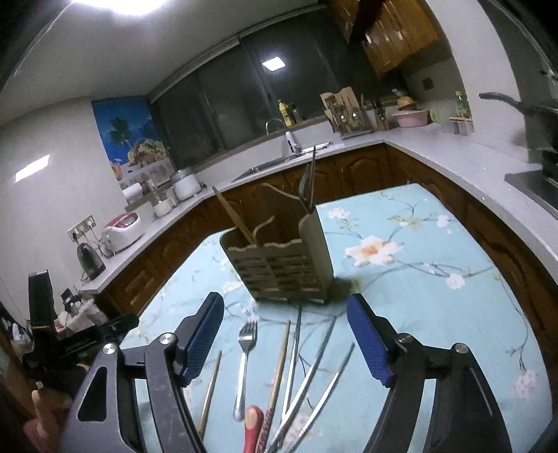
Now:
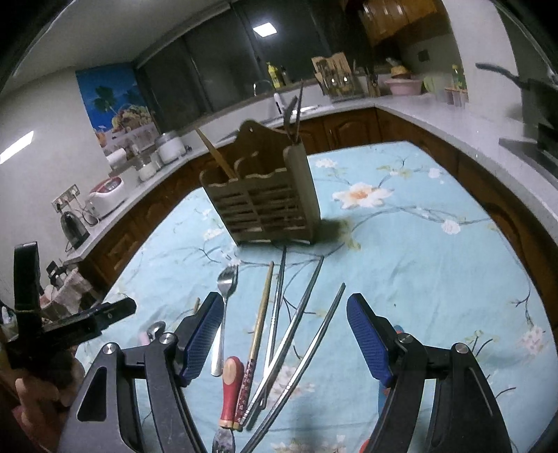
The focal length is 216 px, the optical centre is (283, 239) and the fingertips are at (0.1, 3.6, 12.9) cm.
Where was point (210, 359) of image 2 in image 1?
[233, 405]
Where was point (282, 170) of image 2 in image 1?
[297, 241]
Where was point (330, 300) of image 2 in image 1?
[341, 359]
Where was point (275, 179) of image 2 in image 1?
[291, 249]
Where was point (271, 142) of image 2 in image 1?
[287, 209]
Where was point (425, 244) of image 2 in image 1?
[431, 302]
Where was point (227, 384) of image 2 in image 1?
[248, 429]
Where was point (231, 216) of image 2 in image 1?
[250, 277]
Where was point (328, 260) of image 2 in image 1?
[340, 320]
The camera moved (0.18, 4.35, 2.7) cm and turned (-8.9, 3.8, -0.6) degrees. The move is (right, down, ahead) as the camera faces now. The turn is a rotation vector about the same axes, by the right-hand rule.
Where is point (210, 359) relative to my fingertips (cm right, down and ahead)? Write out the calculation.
Match in image 1: (233, 405)
Lens distortion: too large to triangulate
Estimated depth ≈ 21.2 cm
Right of the camera ≈ -8.5 cm
Down from the camera ≈ 14.0 cm
Offset = (right, down, depth) - fingertips = (-8.5, 14.0, 21.2) - (0.1, 3.6, 12.9) = (-8.6, 10.4, 8.3) cm
Is that point where the fingertips would close? no
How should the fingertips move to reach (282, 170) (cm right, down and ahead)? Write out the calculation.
Match in image 1: (297, 241)
Lens distortion: too large to triangulate
Estimated depth ≈ 25.5 cm
Right of the camera ≈ -0.1 cm
Down from the camera ≈ -8.5 cm
Offset = (right, down, depth) - fingertips = (-0.1, -8.5, 25.5) - (0.1, 3.6, 12.9) = (-0.2, -12.1, 12.6) cm
Is that point where the fingertips would close? no
